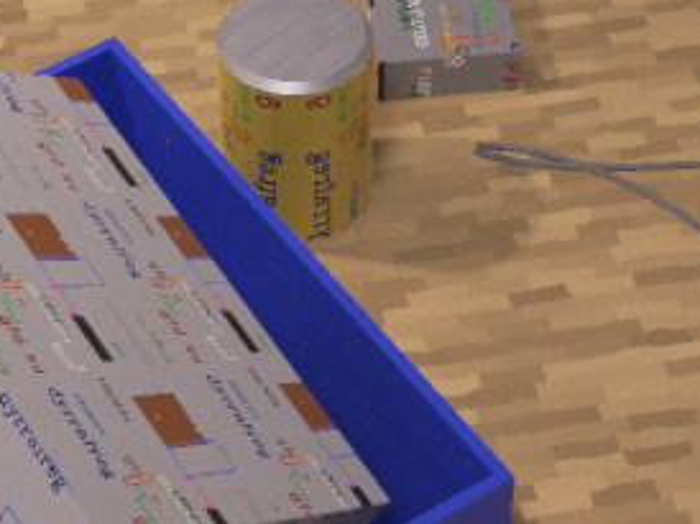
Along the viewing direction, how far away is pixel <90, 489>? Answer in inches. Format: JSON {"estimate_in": 28.2}
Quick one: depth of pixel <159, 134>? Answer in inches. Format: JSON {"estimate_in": 39.1}
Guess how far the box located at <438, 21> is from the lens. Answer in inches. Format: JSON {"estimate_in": 45.0}
